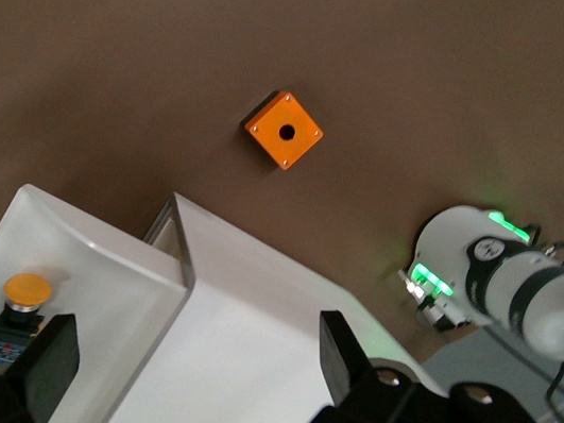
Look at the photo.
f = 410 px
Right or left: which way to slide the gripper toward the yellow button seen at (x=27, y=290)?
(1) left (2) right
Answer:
1
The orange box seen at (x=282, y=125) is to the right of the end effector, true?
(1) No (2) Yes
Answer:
2
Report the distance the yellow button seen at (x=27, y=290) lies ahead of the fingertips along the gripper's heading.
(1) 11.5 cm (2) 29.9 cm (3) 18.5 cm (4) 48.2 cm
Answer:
3
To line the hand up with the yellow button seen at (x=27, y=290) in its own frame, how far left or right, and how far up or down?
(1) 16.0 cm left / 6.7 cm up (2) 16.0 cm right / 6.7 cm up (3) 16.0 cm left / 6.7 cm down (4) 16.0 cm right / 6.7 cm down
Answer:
3
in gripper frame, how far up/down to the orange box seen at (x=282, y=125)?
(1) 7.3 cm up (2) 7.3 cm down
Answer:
1
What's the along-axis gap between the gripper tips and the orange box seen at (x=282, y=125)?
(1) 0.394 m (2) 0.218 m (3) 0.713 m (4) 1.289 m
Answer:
1
